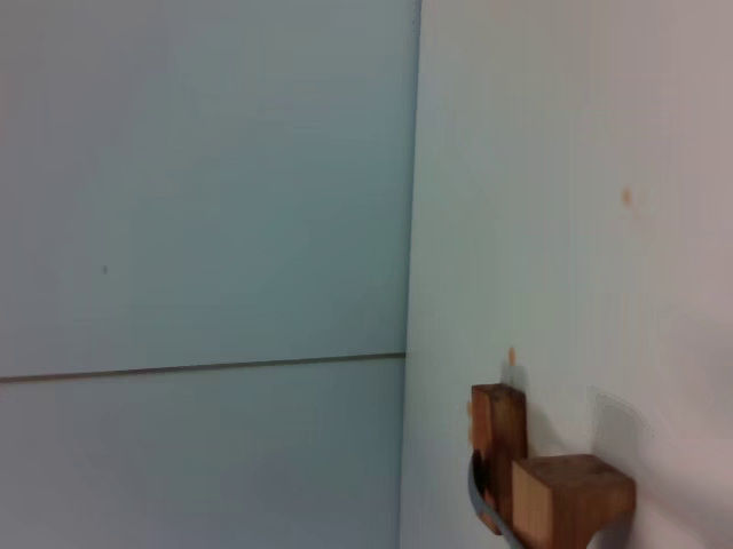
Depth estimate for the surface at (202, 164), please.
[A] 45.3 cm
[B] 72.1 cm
A
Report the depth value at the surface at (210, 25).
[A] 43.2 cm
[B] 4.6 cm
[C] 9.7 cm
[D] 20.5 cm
A
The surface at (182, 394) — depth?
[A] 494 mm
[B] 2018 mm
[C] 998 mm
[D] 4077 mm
A
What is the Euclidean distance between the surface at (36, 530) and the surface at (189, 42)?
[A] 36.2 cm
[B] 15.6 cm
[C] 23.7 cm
A
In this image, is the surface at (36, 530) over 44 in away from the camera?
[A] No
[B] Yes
A
